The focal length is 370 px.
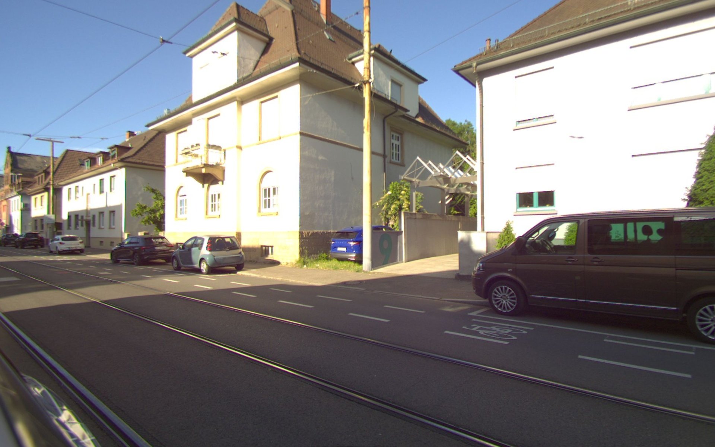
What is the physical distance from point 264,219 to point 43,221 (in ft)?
131

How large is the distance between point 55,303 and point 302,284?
20.8 ft

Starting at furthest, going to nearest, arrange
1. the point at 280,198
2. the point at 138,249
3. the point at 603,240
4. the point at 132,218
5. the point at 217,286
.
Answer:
the point at 132,218 → the point at 138,249 → the point at 280,198 → the point at 217,286 → the point at 603,240

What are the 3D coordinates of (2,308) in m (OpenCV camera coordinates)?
(-7.14, 1.72, 7.58)

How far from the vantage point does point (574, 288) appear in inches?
252

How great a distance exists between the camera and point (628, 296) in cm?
586

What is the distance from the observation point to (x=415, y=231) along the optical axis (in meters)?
16.1

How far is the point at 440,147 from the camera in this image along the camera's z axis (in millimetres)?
28342

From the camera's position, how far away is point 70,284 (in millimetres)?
11272

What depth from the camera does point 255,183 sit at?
18.2 meters

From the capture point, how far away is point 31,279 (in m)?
12.4

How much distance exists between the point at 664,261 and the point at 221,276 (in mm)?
13566

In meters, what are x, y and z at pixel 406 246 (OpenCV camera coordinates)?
(2.28, 0.96, 15.41)

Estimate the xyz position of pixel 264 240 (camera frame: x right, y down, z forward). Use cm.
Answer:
(-416, 82, 1760)

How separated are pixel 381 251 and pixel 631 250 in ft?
29.7

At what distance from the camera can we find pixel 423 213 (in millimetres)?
20051

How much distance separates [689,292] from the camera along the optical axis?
5.40 metres

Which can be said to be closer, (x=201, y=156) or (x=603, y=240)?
(x=603, y=240)

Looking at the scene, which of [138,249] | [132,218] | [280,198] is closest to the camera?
[280,198]

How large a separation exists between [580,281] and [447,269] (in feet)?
24.3

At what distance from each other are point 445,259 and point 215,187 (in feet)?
41.8

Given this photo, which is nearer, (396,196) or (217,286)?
(217,286)

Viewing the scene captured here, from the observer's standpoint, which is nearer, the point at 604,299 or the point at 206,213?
the point at 604,299
